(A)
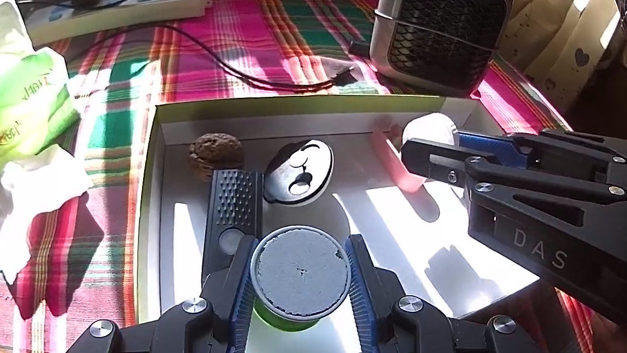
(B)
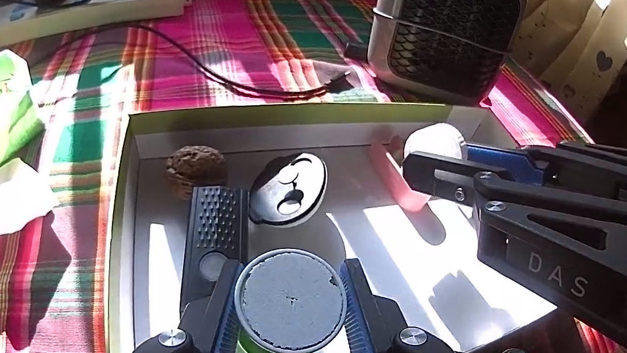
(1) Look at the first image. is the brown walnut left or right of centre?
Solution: left
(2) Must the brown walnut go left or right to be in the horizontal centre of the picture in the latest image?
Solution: right
